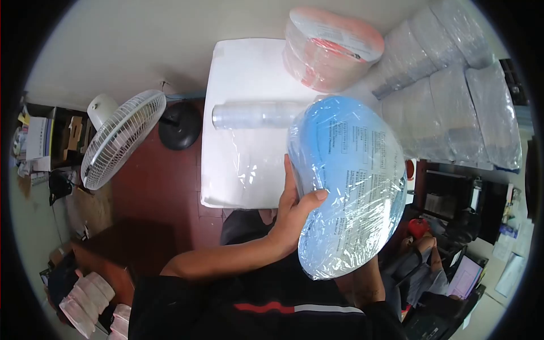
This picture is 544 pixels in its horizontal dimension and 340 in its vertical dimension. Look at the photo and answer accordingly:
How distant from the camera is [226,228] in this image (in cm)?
61.6

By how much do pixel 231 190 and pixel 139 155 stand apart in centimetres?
120.0

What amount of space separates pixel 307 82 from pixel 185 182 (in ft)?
3.649

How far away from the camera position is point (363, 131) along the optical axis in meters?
0.244

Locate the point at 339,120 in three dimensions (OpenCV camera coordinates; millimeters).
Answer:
(98, -88, 240)

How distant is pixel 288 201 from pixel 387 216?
17.7 centimetres

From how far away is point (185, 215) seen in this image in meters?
1.276

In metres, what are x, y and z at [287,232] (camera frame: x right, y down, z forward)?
(0.018, 0.076, 0.237)

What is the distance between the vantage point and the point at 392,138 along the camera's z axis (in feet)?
0.827

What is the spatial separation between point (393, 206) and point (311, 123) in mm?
206

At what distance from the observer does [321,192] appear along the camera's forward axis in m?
0.228

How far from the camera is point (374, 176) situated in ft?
0.807

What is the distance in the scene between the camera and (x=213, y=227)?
1.274m

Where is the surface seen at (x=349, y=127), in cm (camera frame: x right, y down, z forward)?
(11.5, -7.9, 24.2)

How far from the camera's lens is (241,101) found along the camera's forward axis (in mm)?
486

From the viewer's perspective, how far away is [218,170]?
1.645ft

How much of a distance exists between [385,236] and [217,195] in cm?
45.7

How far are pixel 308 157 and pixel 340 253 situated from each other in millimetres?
158
